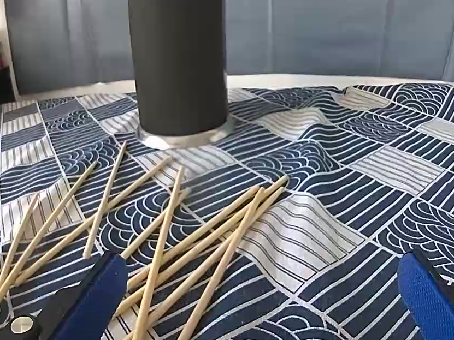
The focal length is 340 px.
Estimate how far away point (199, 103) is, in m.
0.34
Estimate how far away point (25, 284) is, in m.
0.17
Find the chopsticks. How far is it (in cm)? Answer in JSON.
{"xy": [163, 233], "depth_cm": 21.0}
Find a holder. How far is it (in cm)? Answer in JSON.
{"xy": [179, 63], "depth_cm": 31.9}
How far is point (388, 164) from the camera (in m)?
0.31
